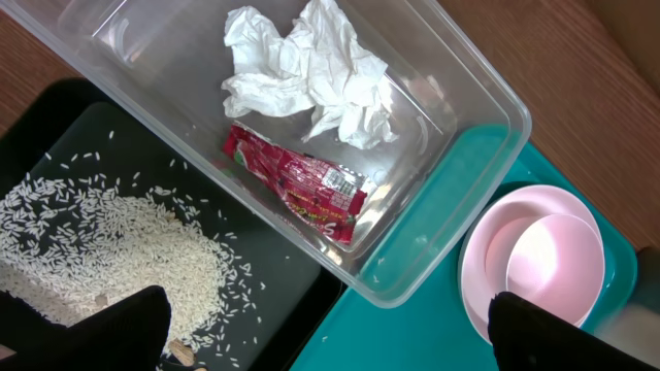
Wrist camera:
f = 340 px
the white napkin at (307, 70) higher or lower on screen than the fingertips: higher
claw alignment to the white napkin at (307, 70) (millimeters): 18 to the left and 39 up
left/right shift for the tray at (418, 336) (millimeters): 93 to the right
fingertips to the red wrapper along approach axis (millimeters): 202
